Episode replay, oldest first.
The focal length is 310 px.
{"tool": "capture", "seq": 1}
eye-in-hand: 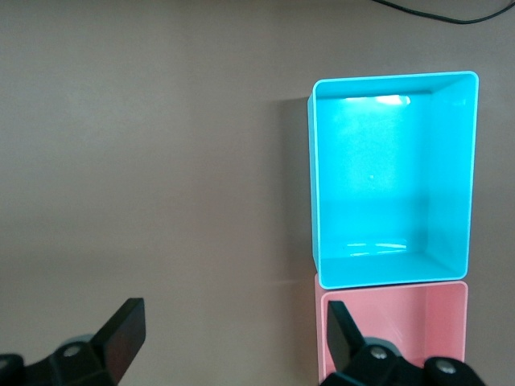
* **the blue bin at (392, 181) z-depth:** 568 mm
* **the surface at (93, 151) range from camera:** 540 mm
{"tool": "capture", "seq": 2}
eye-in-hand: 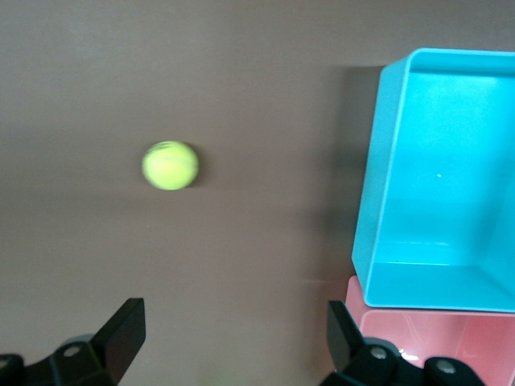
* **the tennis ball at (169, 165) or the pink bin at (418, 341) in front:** The tennis ball
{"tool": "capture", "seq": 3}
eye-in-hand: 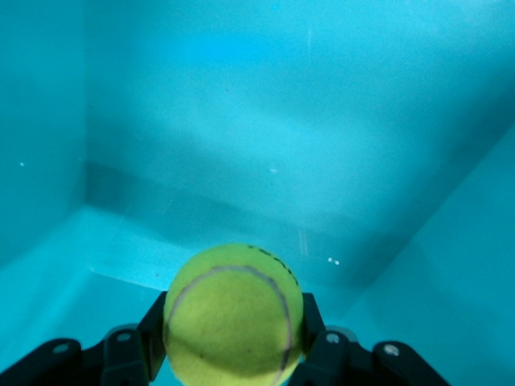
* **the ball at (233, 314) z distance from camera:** 121 mm
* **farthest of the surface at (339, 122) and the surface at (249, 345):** The surface at (339, 122)
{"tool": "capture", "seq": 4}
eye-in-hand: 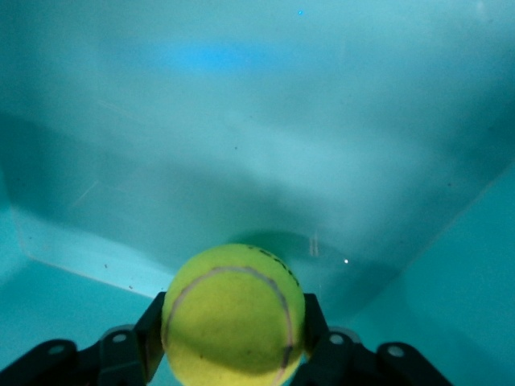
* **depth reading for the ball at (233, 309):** 124 mm
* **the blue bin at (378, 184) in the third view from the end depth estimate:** 389 mm
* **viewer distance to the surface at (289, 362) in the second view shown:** 574 mm
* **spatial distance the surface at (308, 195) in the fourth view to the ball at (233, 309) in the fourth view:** 61 mm
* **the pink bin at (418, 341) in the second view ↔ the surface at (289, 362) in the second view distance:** 239 mm
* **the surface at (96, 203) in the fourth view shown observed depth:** 172 mm
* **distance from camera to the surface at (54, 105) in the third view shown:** 149 mm
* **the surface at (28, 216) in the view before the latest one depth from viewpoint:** 156 mm
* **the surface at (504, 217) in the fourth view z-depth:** 119 mm
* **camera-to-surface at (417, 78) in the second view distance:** 417 mm
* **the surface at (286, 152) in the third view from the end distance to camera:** 446 mm
